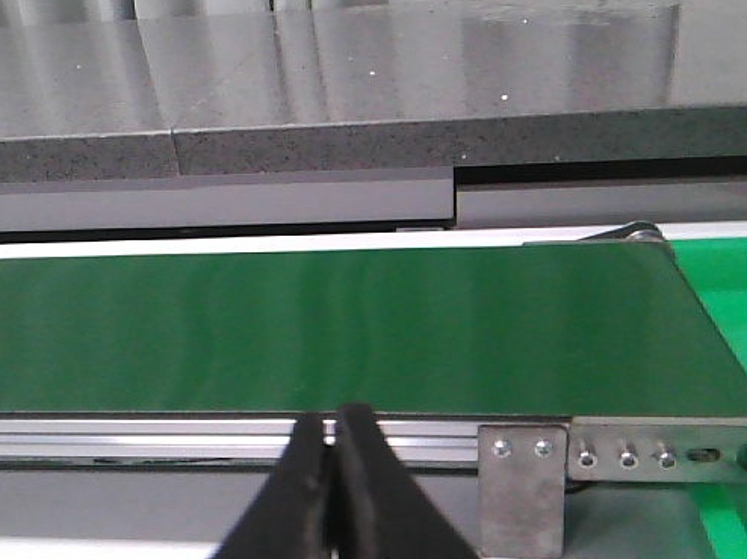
The metal bracket has a width of 3cm.
Measured from the camera, the metal bracket is 29cm away.
